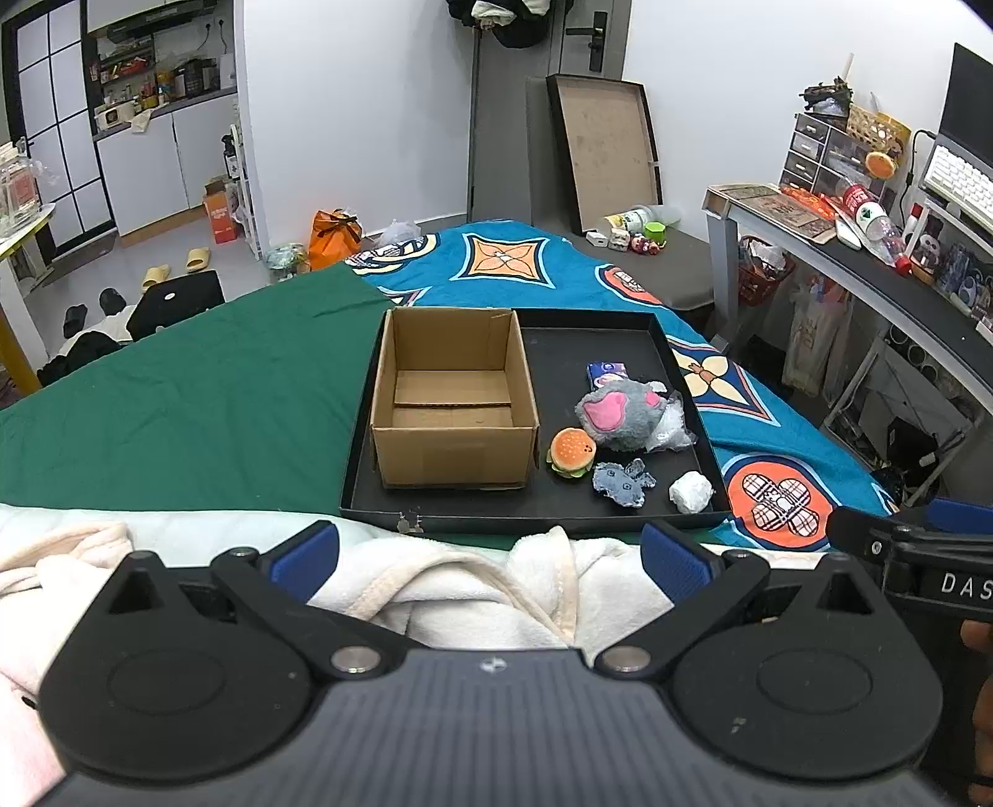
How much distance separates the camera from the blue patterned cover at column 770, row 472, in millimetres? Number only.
481

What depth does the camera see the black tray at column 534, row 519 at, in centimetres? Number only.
40

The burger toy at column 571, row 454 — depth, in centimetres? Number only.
46

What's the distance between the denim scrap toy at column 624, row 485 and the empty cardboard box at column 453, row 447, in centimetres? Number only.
18

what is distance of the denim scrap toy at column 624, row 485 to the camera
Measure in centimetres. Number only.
44

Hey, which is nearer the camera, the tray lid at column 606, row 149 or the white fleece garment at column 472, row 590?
white fleece garment

